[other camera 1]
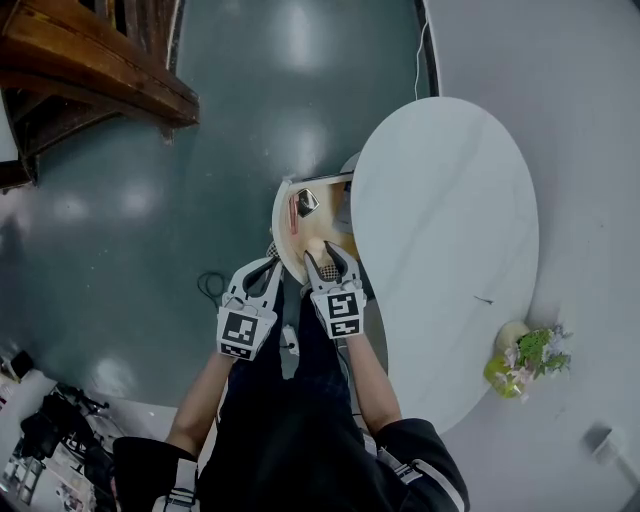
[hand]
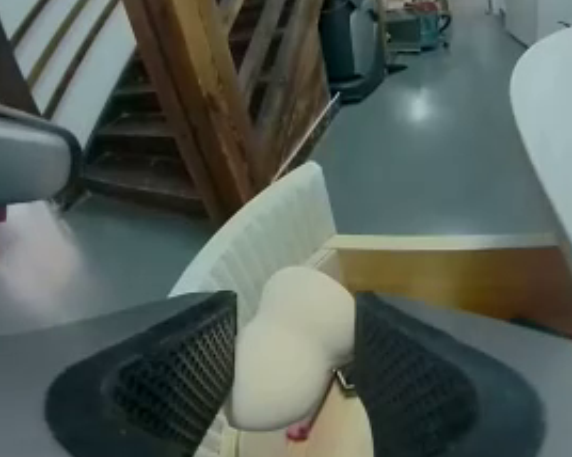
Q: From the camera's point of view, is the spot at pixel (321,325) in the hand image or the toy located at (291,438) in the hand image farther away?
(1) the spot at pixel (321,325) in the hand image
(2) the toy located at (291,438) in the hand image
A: 2
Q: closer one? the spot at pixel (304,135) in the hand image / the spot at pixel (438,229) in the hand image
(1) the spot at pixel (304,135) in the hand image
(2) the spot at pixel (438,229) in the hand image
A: 2
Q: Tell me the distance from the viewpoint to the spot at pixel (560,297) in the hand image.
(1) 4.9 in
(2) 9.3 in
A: 2
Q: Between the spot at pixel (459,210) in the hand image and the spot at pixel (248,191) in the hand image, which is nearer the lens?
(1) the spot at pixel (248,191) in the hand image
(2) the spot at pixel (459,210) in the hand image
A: 1
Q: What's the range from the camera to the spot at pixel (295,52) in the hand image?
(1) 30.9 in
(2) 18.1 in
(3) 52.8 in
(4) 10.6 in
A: 3
